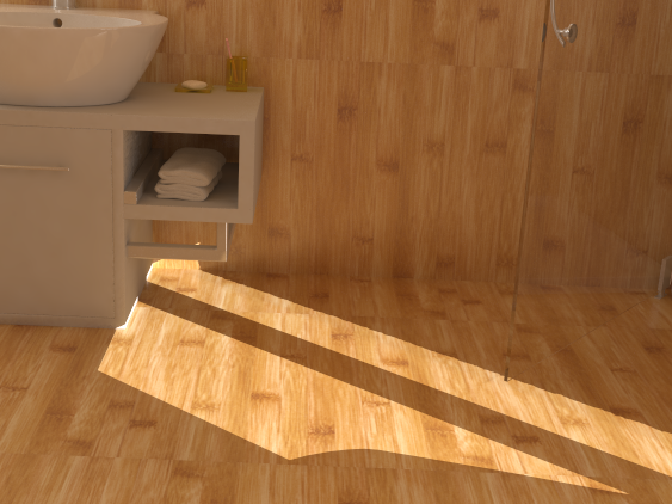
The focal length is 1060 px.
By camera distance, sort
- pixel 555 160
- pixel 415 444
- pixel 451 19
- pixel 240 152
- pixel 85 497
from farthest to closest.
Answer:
1. pixel 451 19
2. pixel 240 152
3. pixel 555 160
4. pixel 415 444
5. pixel 85 497

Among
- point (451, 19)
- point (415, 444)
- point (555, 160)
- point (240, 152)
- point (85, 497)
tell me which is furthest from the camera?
point (451, 19)

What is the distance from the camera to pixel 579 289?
273cm

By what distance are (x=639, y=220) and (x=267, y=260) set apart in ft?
3.59

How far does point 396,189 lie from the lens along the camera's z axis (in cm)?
318

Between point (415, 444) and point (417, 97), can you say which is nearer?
point (415, 444)

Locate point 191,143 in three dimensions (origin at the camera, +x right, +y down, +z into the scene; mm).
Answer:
(-428, -320, 3125)

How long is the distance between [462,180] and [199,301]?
2.83 ft

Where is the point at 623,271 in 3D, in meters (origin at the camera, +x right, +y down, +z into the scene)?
(0.79, 0.05, 2.94)

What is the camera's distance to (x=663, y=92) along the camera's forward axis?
9.38ft

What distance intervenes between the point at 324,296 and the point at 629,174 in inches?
36.0

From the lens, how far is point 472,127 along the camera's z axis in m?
3.13

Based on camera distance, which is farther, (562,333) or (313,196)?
(313,196)

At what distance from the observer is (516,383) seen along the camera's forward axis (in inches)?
102

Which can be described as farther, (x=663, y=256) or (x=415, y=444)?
(x=663, y=256)

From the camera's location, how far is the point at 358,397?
8.09 feet

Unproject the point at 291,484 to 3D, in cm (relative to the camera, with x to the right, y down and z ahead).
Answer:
(-9, 46, 208)

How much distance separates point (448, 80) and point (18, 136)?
4.03ft

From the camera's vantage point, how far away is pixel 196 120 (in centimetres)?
260

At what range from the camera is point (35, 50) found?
252 cm

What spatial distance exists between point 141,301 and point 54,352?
41 cm

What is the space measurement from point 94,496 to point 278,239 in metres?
1.35

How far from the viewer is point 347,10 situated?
3014 millimetres
